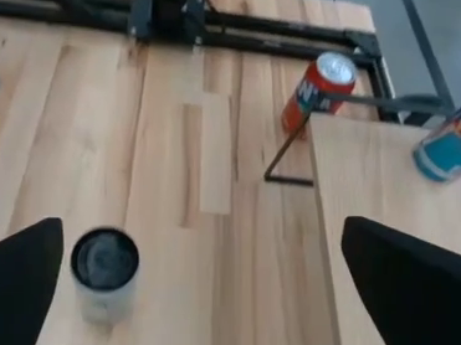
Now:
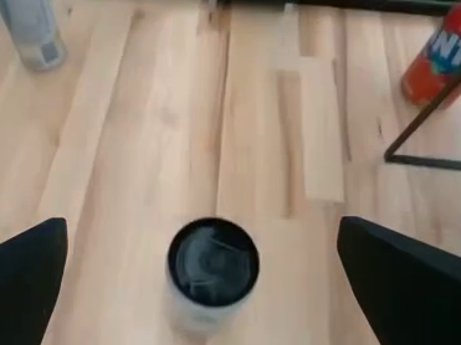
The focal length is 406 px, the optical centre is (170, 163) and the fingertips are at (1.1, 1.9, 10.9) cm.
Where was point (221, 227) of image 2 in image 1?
[114, 235]
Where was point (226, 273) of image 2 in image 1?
[114, 268]
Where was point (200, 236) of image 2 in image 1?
[99, 241]
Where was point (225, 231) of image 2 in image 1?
[117, 237]
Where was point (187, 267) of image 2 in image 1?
[88, 264]
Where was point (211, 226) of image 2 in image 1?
[108, 234]
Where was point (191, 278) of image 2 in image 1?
[89, 272]
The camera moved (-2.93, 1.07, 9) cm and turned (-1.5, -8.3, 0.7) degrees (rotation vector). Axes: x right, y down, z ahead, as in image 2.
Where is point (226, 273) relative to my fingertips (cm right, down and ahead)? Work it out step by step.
Same point in image 1: (114, 268)
Lens distortion: small
With the camera's turn undone = (114, 268) rotated by (1.5, 8.3, -0.7) degrees = (175, 256)
Shift in x = 175 − 226 = -51 px
Pixels from centre = 175 − 170 = 5 px
Depth = (focal length × move right − pixels from centre × move ahead) / shift = (406 × (-2.93) − 5 × 9) / (-51) = (-1189.58 − 45) / (-51) = -1234.58 / (-51) = 24.2 cm
Right of the camera = (x − centre x) × depth / focal length = (226 − 170) × 24.2 / 406 = 3.3 cm
Down from the camera = (y − centre y) × depth / focal length = (273 − 163) × 24.2 / 406 = 6.6 cm
Offset = (right, down, depth) − fingertips = (3.3, 6.6, 24.2) − (1.1, 1.9, 10.9) = (2.2, 4.7, 13.3) cm
Would the fingertips close on that exact spot? no
